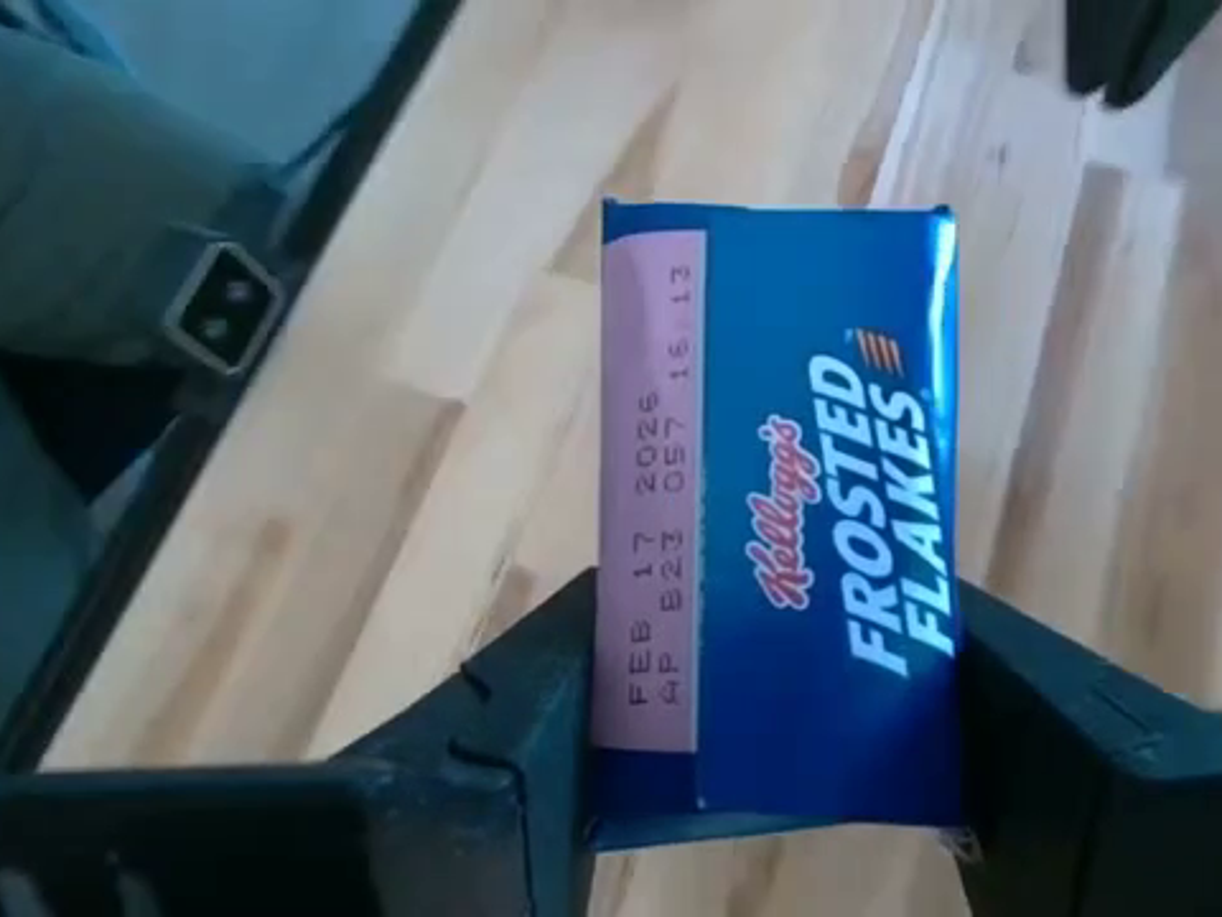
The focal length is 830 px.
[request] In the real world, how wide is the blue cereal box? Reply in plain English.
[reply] For the blue cereal box, the width is 36 millimetres.
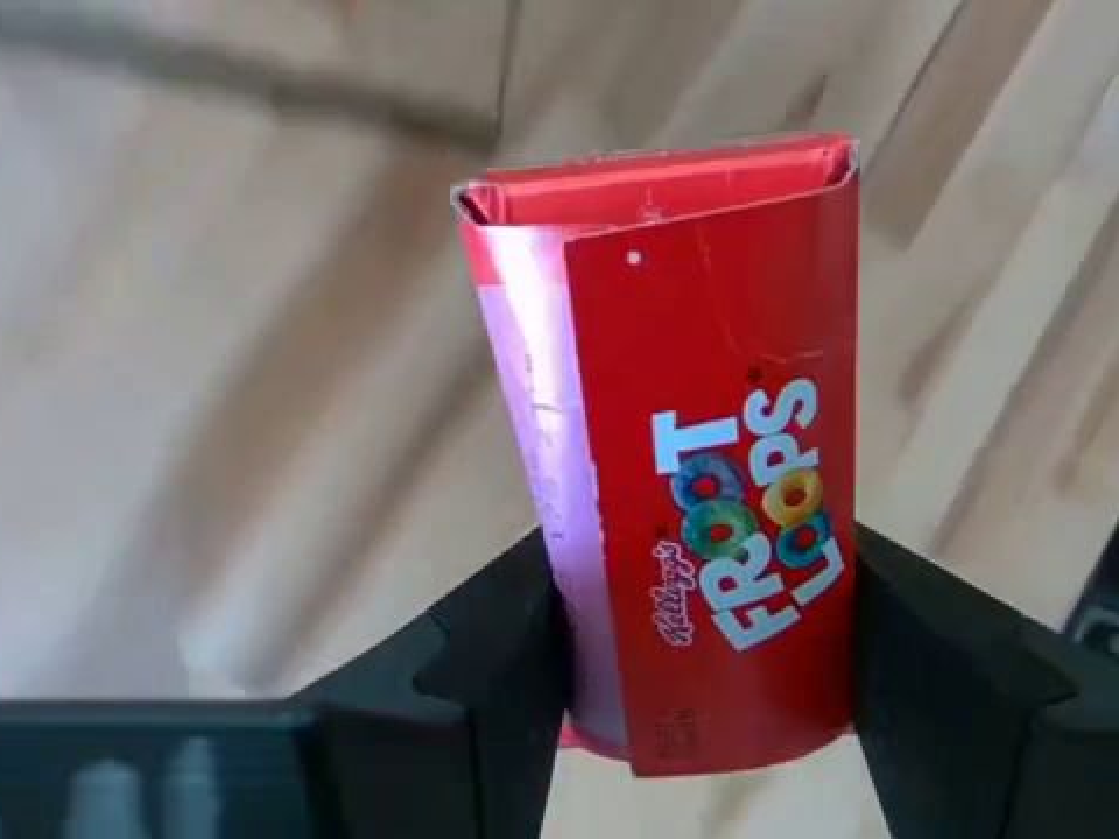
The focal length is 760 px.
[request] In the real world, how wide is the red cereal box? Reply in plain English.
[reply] For the red cereal box, the width is 33 millimetres.
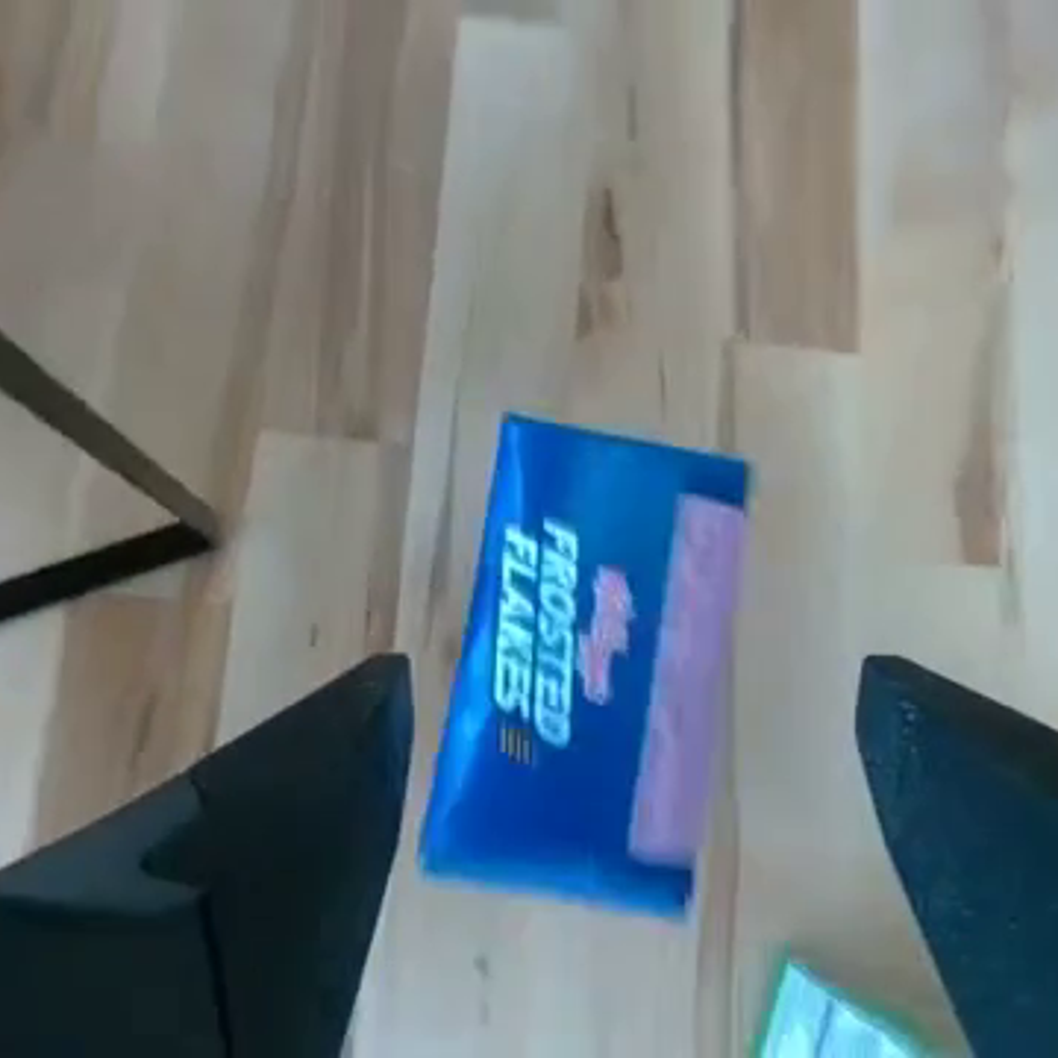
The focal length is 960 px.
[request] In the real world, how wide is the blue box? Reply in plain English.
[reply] For the blue box, the width is 41 millimetres.
